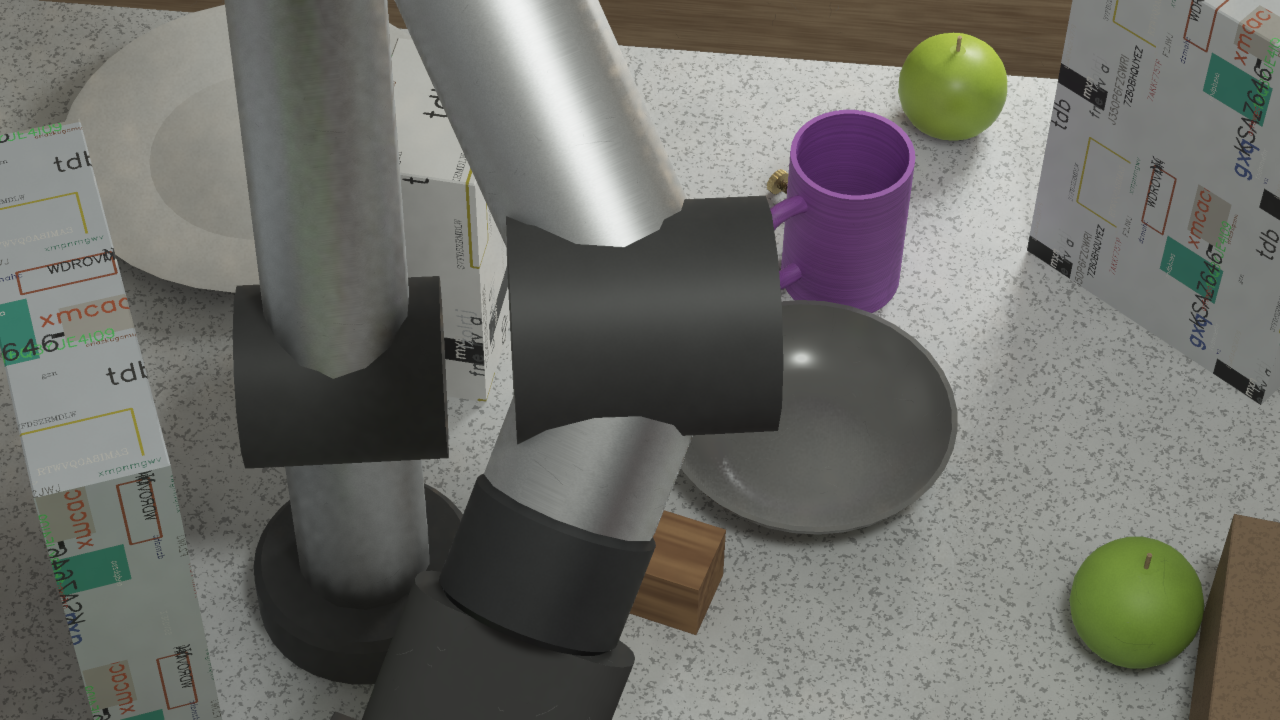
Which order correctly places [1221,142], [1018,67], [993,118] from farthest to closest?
[1018,67], [993,118], [1221,142]

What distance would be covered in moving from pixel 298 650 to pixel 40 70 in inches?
18.10

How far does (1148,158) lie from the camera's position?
4.510 ft

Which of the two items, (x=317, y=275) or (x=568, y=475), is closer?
(x=568, y=475)

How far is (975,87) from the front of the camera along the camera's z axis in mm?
1506

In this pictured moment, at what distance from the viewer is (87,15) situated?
1.606 m

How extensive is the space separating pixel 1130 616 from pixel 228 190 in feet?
1.857

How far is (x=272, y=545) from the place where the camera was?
131.6cm

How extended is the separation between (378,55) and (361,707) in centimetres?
37.1

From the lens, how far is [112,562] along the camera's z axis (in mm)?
1079

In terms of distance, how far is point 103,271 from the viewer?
1.107m

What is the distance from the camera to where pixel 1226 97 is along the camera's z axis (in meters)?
1.308

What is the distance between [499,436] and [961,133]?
650 mm

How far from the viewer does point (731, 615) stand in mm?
1334

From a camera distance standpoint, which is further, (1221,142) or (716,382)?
(1221,142)

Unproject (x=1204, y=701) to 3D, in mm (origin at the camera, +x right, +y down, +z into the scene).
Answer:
(260, 157, 1232)

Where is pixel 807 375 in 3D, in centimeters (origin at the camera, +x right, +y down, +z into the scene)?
(8.9, 0.8, 142.6)
